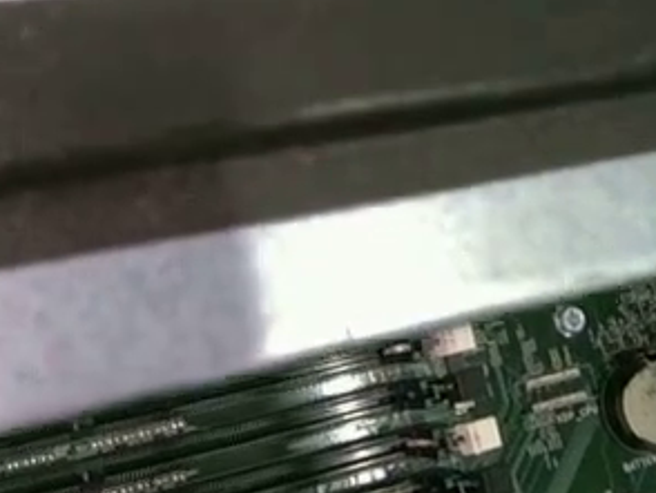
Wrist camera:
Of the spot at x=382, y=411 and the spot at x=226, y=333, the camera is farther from the spot at x=382, y=411.
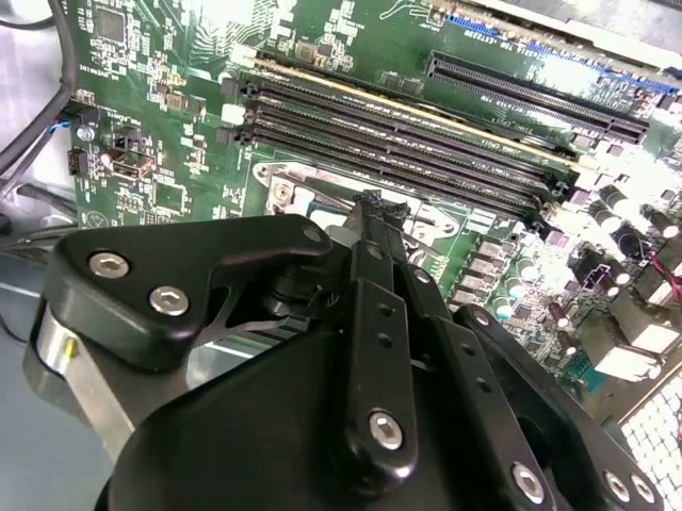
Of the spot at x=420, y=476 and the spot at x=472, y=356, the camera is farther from the spot at x=472, y=356.
